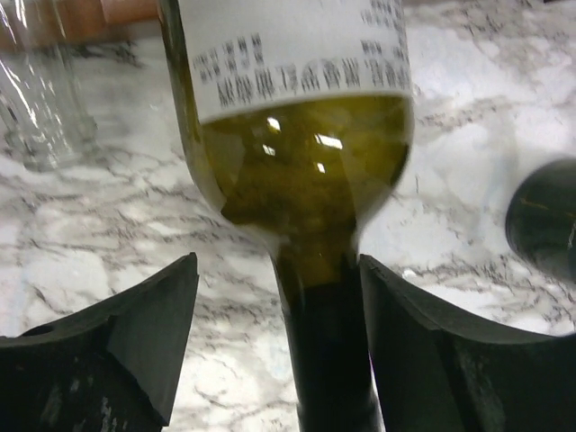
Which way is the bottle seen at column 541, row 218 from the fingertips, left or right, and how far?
Right by 14.8 cm.

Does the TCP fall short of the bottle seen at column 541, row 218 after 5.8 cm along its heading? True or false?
False.

